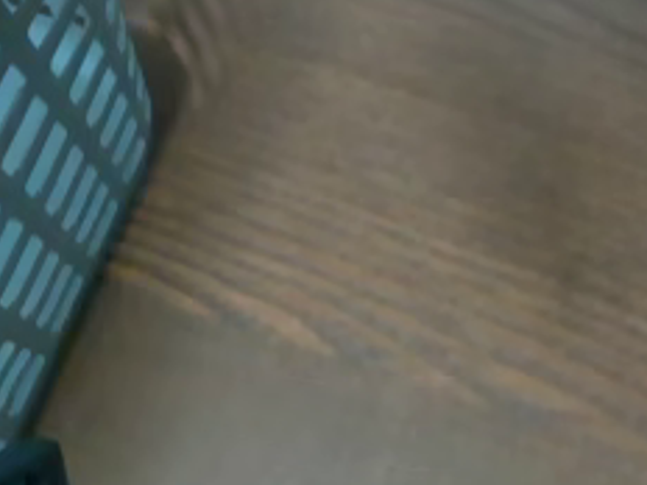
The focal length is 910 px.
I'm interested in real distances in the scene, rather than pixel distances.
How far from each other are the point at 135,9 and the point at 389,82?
0.483ft

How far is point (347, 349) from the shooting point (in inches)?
17.39

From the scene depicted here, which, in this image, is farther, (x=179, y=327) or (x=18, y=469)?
(x=179, y=327)

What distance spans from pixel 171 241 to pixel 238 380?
78mm

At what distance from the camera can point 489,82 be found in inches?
18.64

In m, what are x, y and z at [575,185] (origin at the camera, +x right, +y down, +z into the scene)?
(0.130, -0.029, 0.453)

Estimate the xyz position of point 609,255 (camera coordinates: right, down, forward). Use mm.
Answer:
(143, 6, 442)

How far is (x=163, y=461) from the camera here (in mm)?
436

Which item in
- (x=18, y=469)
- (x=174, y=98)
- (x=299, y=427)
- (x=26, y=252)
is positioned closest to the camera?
(x=18, y=469)

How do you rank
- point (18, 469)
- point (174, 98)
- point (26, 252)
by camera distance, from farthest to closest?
point (174, 98)
point (26, 252)
point (18, 469)

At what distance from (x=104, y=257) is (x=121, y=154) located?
0.06 m

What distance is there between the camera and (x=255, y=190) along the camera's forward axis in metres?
0.47

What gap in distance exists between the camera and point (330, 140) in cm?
47.2

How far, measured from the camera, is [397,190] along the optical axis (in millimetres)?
461

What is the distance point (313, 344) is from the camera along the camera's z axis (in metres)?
0.44

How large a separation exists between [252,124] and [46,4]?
7.92 inches

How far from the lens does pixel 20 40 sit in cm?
27.4

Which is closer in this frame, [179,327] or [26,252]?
[26,252]

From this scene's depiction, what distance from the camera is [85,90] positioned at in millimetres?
335

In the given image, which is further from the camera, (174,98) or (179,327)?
(174,98)

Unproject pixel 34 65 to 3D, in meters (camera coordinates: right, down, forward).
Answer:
(-0.088, -0.055, 0.287)

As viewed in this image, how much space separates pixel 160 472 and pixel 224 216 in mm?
125

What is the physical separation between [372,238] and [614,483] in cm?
16.2
